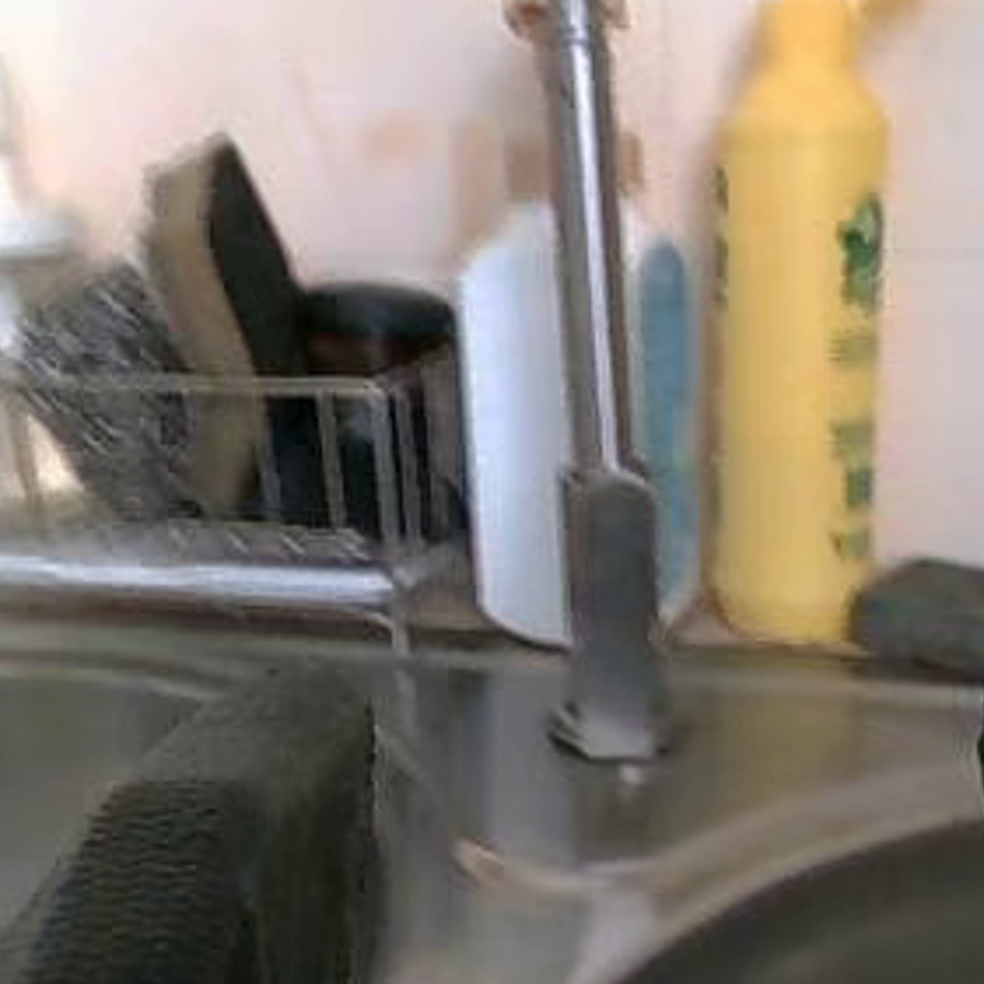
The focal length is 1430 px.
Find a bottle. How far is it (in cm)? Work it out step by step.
Pixel: (807, 131)
Edge pixels: (718, 278), (881, 299)
Size in the image = √((881 - 718)² + (299 - 278)²) = 164 px
Actual size ≈ 4.8 cm
Distance from the camera = focal length · actual size / size in the image = 1430 · 4.8 / 164 = 41.9 cm
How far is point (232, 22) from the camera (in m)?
0.48
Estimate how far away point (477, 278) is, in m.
0.41
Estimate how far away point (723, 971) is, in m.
0.31
